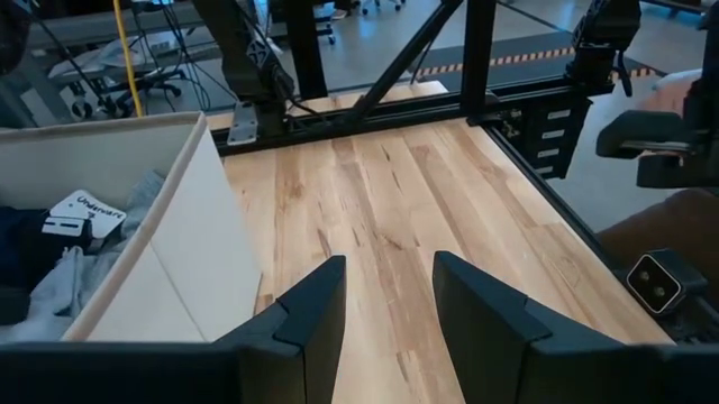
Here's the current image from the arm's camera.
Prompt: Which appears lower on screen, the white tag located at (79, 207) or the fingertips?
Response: The fingertips.

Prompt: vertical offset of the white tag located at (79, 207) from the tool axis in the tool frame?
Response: Down 52 millimetres.

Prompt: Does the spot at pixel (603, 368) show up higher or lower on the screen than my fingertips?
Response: Lower.

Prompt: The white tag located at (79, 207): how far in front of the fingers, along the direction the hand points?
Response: ~195 millimetres.

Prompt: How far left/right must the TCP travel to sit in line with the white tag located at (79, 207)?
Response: Left 256 millimetres.

